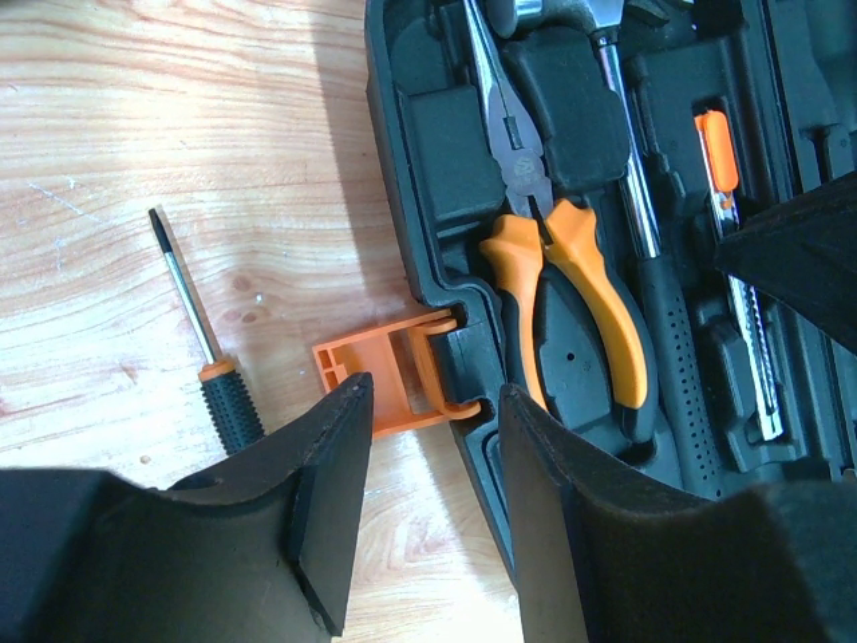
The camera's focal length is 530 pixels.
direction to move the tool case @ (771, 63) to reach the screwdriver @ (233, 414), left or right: left
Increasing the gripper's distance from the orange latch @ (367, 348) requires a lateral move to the right.
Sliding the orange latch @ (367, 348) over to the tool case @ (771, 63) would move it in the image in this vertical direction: up.
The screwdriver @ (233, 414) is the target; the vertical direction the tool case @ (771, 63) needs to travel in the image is down.
